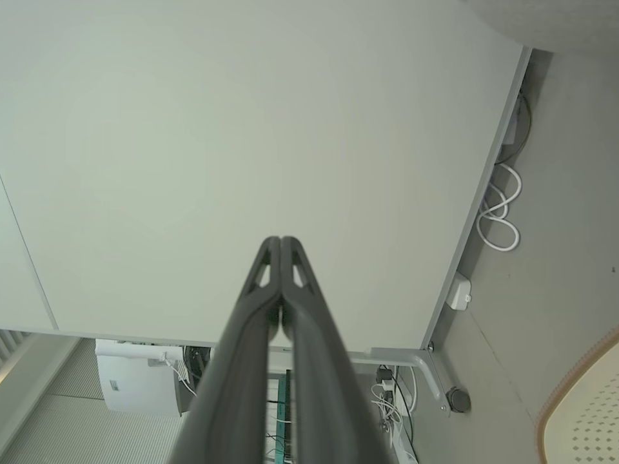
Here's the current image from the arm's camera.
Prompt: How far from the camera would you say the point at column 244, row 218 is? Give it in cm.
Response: 77.2cm.

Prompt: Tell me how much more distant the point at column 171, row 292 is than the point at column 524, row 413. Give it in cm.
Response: 17.8cm.

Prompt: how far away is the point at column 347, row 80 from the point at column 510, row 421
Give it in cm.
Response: 83.4cm.

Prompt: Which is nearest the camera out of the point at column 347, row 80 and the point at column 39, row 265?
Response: The point at column 347, row 80.

